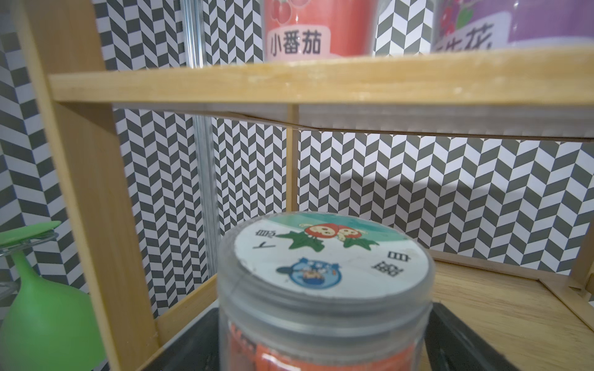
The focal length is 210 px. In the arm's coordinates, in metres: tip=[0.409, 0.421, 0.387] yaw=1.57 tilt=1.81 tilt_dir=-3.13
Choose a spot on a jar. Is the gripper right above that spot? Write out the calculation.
Jar: at (283, 263)
Going straight down, the gripper lands at: (315, 313)
Offset right in the image ~ -0.012 m
Offset up in the image ~ -0.019 m (measured parallel to the ground, though from here the point appears above the landing spot)
Image right, in the arm's axes = (cos(yaw), sin(yaw)) = (cos(1.57), sin(1.57)) = (0.001, 1.000)
Image up, in the arm's axes = (-sin(yaw), cos(yaw)) = (-1.000, 0.001)
Move = offset right * image right + offset up * image up = -0.012 * (0.001, 1.000) + (-0.019) * (-1.000, 0.001) = (0.019, -0.012) m
New position = tip + move = (0.409, 0.421) + (0.019, -0.012) = (0.428, 0.409) m
Distance to move = sqrt(0.019**2 + (-0.012)**2) = 0.022 m
Lined up (within 0.02 m)? 0.022 >= 0.02, so no
